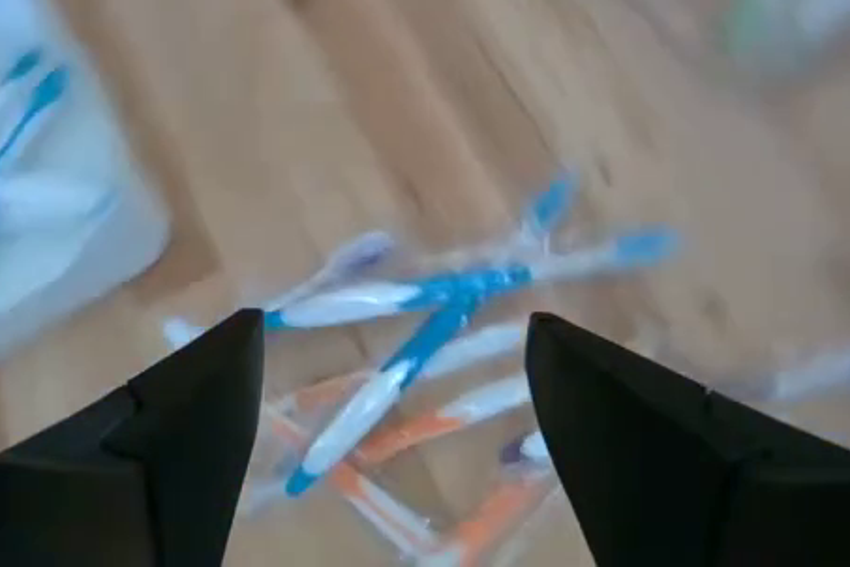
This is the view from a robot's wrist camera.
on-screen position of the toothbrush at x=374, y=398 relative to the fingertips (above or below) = below
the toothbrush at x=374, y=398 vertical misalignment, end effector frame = down: 4 inches
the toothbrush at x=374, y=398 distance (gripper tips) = 7 inches
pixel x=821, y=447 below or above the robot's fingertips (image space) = below
